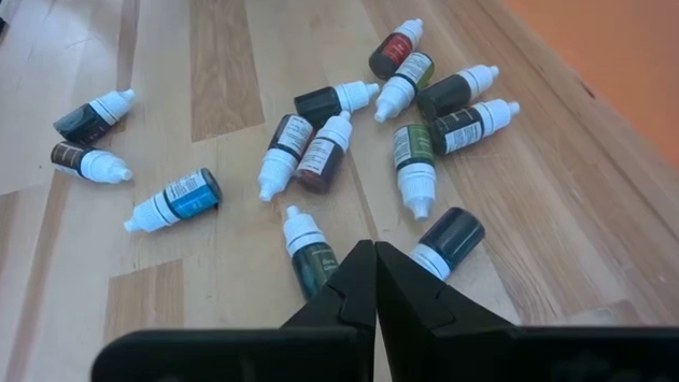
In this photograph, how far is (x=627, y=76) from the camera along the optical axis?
7.68 inches

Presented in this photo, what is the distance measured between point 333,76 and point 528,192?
0.134m

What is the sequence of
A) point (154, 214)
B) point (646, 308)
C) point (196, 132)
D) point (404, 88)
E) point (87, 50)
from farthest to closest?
1. point (87, 50)
2. point (196, 132)
3. point (404, 88)
4. point (154, 214)
5. point (646, 308)

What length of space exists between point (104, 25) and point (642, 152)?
388mm

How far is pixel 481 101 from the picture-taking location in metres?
0.199

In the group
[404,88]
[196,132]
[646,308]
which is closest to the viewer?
[646,308]

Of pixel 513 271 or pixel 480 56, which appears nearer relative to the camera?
pixel 513 271

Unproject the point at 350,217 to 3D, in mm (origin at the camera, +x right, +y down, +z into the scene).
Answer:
(5, 13, 172)

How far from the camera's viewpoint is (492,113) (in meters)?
0.176

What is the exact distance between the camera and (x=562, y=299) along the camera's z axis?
0.141 m

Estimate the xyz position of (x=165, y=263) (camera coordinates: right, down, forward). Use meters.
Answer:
(-0.086, 0.036, 0.172)

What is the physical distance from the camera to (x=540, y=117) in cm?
18.9

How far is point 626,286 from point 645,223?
0.108ft

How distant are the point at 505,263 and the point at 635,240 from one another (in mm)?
57

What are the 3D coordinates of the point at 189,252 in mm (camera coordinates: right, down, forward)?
(-75, 31, 174)

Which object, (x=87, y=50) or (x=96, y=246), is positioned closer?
(x=96, y=246)

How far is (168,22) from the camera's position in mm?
283

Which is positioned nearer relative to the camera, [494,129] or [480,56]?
[494,129]

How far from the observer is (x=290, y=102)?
0.218 meters

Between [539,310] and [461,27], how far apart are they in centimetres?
18.5

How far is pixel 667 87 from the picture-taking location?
187mm

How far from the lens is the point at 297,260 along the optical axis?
149mm

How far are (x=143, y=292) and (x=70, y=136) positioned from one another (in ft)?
0.375
